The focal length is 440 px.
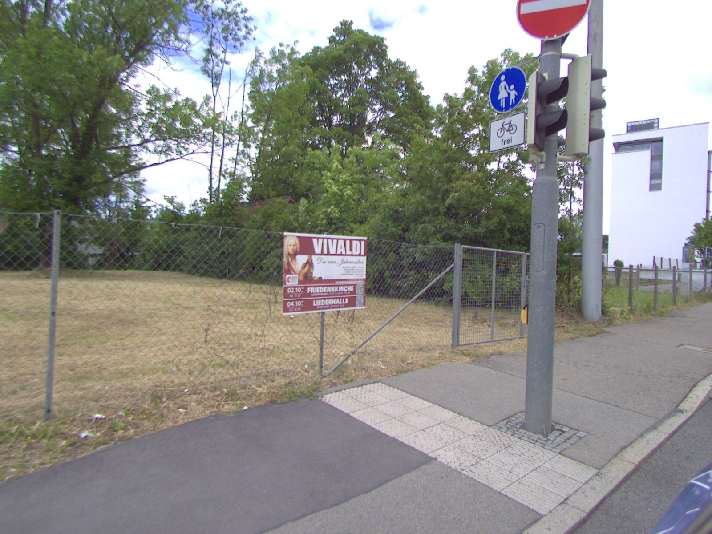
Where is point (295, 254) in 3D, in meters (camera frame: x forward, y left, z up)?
(4.70, 0.65, 0.13)

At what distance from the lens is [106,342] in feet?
20.2

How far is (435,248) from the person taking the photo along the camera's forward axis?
11.0 meters

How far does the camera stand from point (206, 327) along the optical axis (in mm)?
7265

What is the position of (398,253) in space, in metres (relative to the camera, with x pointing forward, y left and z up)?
(12.44, -1.18, 0.36)

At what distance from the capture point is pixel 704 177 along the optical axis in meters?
71.8

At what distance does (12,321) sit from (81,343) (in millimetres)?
2108

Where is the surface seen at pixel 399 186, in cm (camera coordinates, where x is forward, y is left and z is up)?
(1334, -131, 234)

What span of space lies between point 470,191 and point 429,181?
5.35 feet

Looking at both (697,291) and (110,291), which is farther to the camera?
(697,291)

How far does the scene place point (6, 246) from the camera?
24.1m

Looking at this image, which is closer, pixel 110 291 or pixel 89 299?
pixel 89 299

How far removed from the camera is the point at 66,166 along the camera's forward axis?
15422 millimetres

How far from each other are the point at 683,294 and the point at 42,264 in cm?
2488

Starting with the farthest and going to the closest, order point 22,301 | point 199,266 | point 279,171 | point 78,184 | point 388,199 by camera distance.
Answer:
1. point 279,171
2. point 199,266
3. point 78,184
4. point 388,199
5. point 22,301

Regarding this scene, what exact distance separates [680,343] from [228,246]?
15.1 metres

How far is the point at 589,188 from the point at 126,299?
10.5m

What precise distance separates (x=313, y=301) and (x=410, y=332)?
11.9ft

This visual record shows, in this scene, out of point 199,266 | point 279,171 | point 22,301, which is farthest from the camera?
point 279,171

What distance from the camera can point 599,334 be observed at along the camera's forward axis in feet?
27.8

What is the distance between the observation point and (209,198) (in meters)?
21.9

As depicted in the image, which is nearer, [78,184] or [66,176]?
[66,176]

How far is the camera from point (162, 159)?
17638 millimetres
